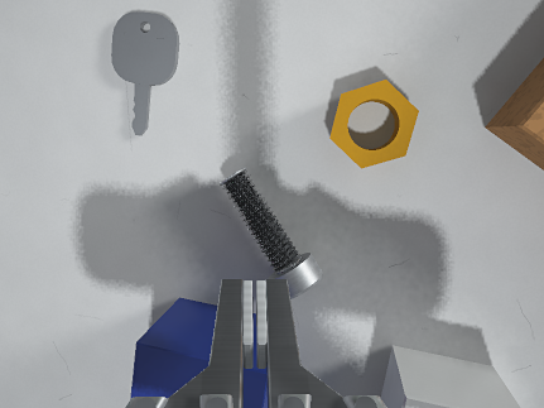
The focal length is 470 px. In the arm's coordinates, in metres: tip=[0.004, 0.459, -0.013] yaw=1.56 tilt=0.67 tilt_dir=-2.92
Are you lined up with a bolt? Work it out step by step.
Bolt: pixel (273, 236)
Going straight down, the gripper lands at: (274, 255)
Gap right in the picture ≈ -0.001 m
Gap up in the picture ≈ 0.007 m
Picture right, in the arm's axes = (cos(yaw), sin(yaw)) = (cos(1.56), sin(1.56)) = (0.011, 1.000)
Picture up, in the arm's axes = (-sin(yaw), cos(yaw)) = (-1.000, 0.011)
Move = gap right × picture right + gap up × picture up = -0.001 × (0.011, 1.000) + 0.007 × (-1.000, 0.011) = (-0.007, -0.001) m
New position = tip + move = (0.004, 0.459) + (-0.007, -0.001) = (-0.003, 0.458) m
Distance to move = √((-0.007)² + (-0.001)²) = 0.007 m
Lined up (within 0.02 m)? 0.007 < 0.02, so yes
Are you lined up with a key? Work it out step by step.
Key: pixel (144, 58)
Going straight down, the gripper lands at: (274, 255)
Gap right in the picture ≈ -0.051 m
Gap up in the picture ≈ 0.071 m
Picture right, in the arm's axes = (cos(yaw), sin(yaw)) = (cos(1.56), sin(1.56)) = (0.011, 1.000)
Picture up, in the arm's axes = (-sin(yaw), cos(yaw)) = (-1.000, 0.011)
Move = gap right × picture right + gap up × picture up = -0.051 × (0.011, 1.000) + 0.071 × (-1.000, 0.011) = (-0.072, -0.050) m
New position = tip + move = (0.004, 0.459) + (-0.072, -0.050) = (-0.068, 0.409) m
Distance to move = √((-0.072)² + (-0.050)²) = 0.088 m
Lined up (within 0.02 m)? 0.088 ≥ 0.02, so no
